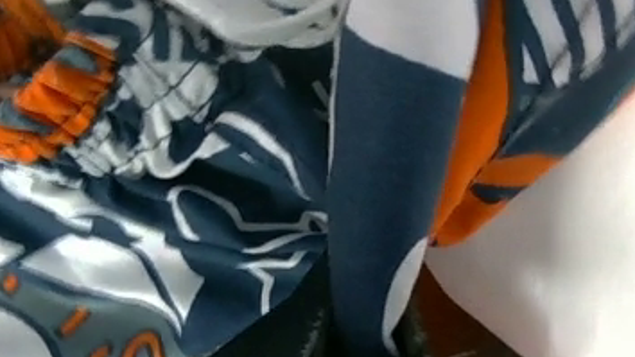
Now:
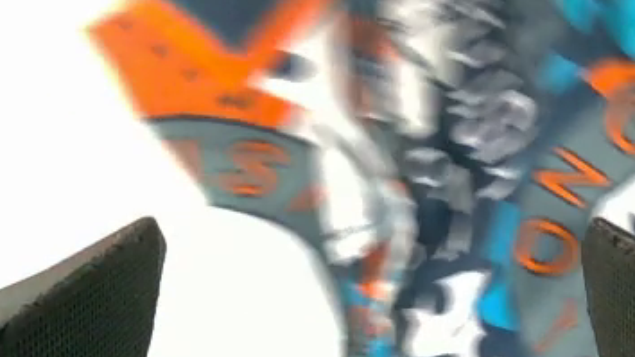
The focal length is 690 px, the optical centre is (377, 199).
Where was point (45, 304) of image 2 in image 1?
on the gripper
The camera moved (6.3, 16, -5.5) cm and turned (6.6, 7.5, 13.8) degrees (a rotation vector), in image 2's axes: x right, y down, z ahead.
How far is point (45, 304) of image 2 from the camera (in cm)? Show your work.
Match in image 1: it moves with the camera, so can't triangulate
Depth by eye ≈ 9.4 cm
